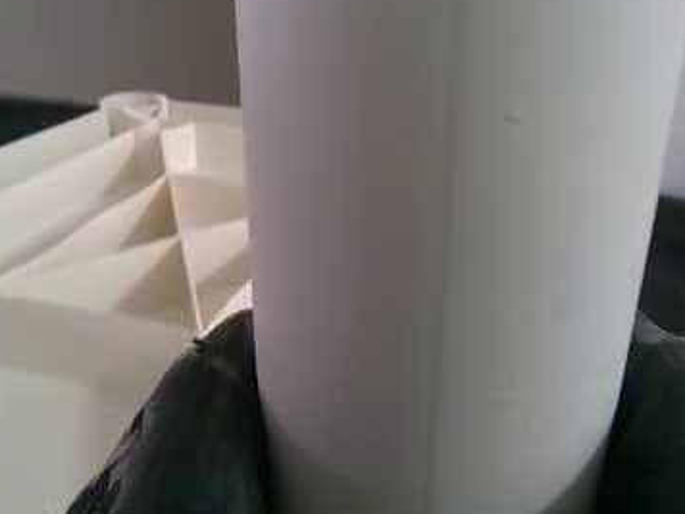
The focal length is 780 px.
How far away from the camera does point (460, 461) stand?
0.06 metres

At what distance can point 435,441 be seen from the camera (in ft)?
0.21

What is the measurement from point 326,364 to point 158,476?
0.053 feet

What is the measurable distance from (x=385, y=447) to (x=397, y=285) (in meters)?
0.01

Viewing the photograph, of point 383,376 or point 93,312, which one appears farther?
point 93,312

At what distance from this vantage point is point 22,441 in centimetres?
28.4

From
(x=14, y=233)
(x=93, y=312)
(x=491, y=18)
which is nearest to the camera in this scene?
(x=491, y=18)

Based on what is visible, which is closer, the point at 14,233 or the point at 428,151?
the point at 428,151

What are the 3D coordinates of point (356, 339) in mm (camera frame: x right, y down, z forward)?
(1, 7, 62)

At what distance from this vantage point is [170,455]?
64 mm

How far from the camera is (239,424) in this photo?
7.0 centimetres

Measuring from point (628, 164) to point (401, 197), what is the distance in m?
0.02

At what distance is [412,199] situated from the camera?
5.7cm

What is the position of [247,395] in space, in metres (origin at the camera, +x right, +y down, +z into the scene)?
(-0.009, 0.013, 0.073)

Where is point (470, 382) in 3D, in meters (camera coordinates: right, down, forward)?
(0.010, 0.010, 0.061)

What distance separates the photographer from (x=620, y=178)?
0.197ft

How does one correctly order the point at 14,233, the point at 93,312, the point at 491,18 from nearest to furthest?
the point at 491,18 → the point at 93,312 → the point at 14,233

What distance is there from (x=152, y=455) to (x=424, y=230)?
0.097 feet

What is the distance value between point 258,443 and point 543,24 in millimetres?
44

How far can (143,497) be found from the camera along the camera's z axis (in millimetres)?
61

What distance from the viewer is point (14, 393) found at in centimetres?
31.7

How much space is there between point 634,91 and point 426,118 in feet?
0.05

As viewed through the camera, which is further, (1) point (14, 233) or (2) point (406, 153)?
(1) point (14, 233)
